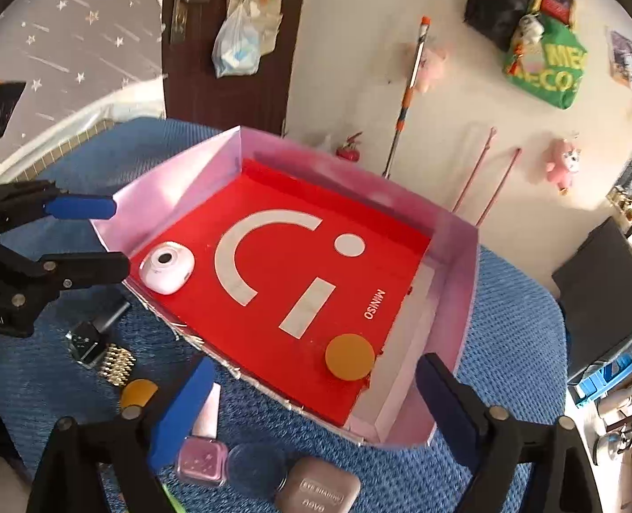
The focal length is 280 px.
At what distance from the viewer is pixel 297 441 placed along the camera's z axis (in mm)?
162

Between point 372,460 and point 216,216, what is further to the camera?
point 216,216

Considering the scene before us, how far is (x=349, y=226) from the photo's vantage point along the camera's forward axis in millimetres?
311

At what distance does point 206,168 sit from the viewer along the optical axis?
308 mm

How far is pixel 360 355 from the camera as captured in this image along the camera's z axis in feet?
0.640

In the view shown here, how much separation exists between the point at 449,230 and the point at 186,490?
0.336m

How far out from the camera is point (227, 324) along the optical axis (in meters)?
0.217

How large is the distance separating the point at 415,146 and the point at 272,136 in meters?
1.128

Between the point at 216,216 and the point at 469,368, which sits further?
the point at 216,216

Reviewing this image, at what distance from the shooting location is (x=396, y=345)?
0.227m

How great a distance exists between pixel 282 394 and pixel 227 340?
0.207ft

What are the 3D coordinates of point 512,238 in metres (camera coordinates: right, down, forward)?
(1.043, -0.119, 1.183)

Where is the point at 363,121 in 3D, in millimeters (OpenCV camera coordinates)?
(241, -702, 1282)

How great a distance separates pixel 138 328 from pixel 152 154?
0.331 meters

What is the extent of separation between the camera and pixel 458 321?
18.5cm

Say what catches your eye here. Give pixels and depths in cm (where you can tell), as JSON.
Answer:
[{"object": "mauve eyeshadow case", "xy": [320, 494], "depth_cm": 12.5}, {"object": "pink polish bottle", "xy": [203, 460], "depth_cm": 12.9}, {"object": "clear round lid", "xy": [258, 469]}]

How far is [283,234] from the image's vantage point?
295 millimetres
